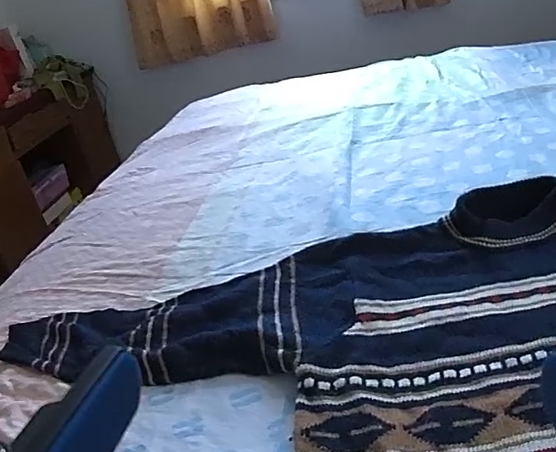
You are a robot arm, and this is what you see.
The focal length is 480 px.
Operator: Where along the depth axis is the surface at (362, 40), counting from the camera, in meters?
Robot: 2.154 m
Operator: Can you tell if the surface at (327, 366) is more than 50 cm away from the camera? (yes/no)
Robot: no
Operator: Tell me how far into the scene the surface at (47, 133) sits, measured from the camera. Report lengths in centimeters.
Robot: 204.6 cm
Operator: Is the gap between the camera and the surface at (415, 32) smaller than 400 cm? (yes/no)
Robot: yes
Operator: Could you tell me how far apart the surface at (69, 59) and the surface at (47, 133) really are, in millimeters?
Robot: 624 mm
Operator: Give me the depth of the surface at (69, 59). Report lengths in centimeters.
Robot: 241.3 cm
